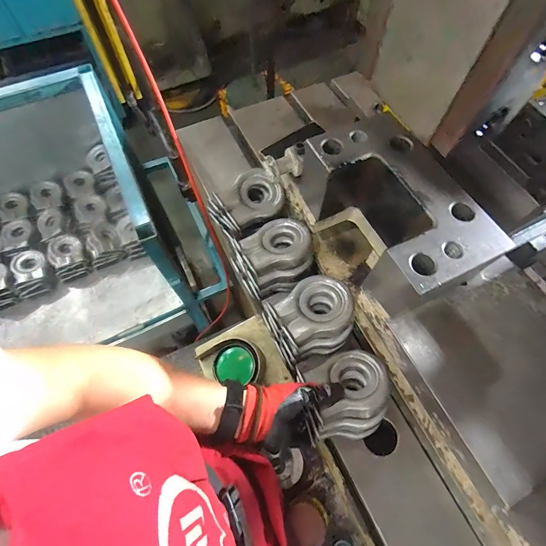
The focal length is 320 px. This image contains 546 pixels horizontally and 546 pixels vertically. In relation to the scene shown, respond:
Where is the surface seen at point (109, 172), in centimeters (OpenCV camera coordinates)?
(-57.3, -35.2, 110.7)

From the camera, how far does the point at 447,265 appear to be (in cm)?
33.2

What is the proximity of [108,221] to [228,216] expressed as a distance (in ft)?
2.306

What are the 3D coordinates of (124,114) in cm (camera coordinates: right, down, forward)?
(-86.6, -92.5, 184.4)

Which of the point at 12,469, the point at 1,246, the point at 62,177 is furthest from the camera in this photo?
the point at 62,177

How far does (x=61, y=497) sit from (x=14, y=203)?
1.242 m

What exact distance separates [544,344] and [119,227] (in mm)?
1108

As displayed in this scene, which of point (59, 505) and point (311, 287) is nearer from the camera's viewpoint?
point (59, 505)

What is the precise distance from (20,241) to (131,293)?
1.228 ft

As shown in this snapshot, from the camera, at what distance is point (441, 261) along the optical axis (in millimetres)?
335

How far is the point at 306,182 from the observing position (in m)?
0.583

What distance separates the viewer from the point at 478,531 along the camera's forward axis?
406 millimetres

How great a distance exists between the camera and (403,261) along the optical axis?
1.089 feet

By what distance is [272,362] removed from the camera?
0.535m

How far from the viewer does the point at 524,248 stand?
0.447 meters

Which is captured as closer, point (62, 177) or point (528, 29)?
point (528, 29)

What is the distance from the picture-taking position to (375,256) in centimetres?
53.0

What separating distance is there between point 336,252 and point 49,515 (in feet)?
1.601

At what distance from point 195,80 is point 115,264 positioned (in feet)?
5.468

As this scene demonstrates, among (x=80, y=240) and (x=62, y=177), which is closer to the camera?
(x=80, y=240)

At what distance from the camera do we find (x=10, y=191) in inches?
41.64

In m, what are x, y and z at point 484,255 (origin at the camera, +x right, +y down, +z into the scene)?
(0.226, -0.018, 0.337)

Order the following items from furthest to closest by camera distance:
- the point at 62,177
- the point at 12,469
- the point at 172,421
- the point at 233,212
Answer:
the point at 62,177 → the point at 233,212 → the point at 172,421 → the point at 12,469
